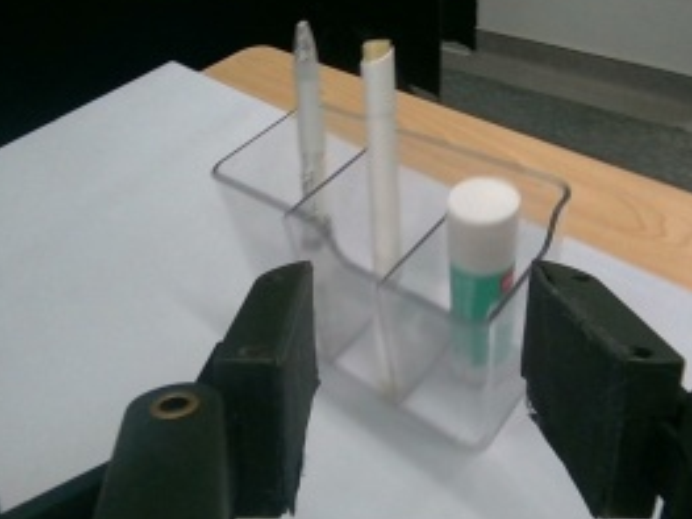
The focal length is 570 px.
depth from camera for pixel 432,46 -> 1311 millimeters
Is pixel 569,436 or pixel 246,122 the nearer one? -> Pixel 569,436
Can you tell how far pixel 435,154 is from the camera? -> 230 millimeters
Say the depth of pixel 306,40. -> 247 millimeters
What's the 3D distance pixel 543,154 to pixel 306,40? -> 225 millimeters
